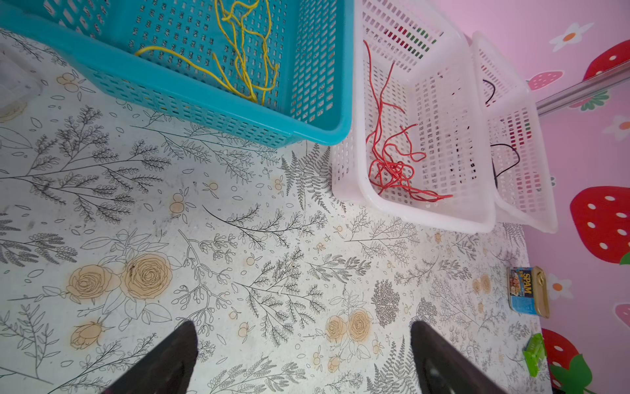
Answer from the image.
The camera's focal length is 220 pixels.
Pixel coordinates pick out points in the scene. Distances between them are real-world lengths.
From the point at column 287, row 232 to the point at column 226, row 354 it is fourteen centimetres.
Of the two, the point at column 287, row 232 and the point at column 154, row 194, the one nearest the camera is the point at column 154, row 194.
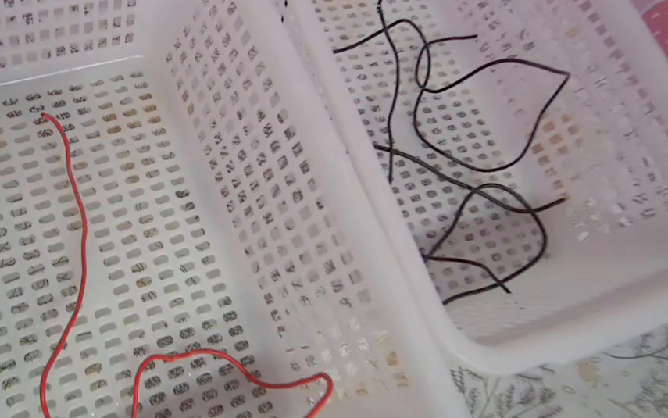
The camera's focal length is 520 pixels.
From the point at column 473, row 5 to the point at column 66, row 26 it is thirty-six centimetres.
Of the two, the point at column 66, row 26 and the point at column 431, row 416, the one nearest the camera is the point at column 431, row 416.
